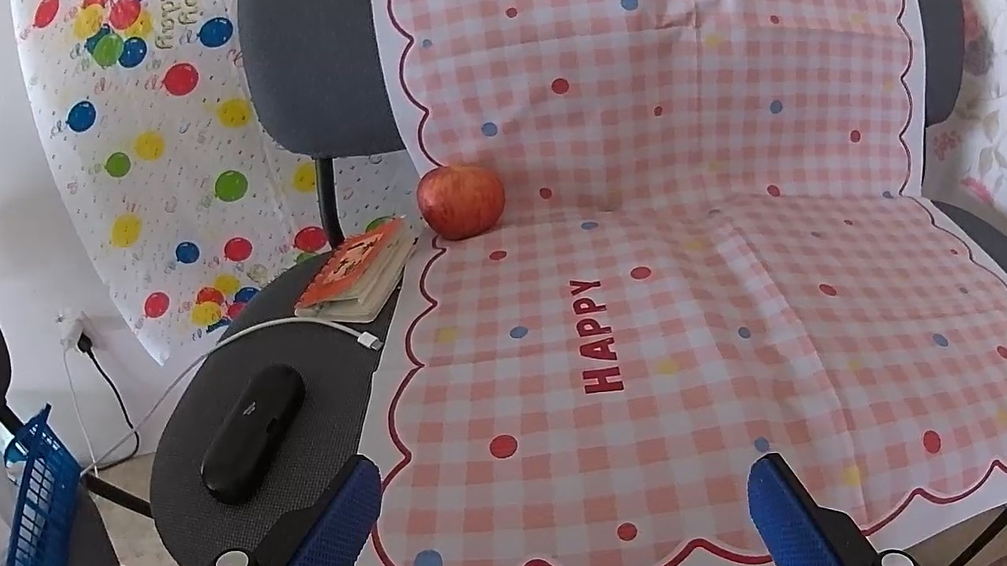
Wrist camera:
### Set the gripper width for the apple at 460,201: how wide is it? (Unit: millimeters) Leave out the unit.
79

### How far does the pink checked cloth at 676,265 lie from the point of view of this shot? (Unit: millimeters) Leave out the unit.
362

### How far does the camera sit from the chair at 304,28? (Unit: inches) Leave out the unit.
13.6

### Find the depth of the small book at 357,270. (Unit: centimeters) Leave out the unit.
36.3

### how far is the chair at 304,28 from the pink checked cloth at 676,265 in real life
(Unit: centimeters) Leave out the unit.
40.1

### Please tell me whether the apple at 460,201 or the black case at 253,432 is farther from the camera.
apple

